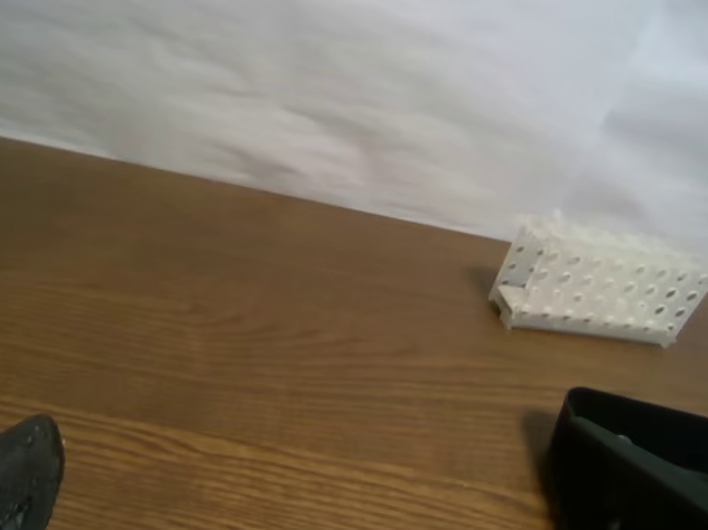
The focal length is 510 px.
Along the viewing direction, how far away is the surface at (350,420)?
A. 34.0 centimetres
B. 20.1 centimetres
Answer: A. 34.0 centimetres
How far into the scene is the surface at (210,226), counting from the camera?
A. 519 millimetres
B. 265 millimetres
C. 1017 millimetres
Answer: A. 519 millimetres
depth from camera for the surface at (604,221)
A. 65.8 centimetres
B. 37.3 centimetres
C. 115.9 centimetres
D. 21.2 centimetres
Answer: A. 65.8 centimetres
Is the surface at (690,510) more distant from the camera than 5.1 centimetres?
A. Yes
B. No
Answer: A. Yes
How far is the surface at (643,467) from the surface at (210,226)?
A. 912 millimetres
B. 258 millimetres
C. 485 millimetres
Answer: C. 485 millimetres
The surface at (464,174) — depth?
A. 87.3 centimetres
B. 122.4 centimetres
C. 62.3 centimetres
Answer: C. 62.3 centimetres
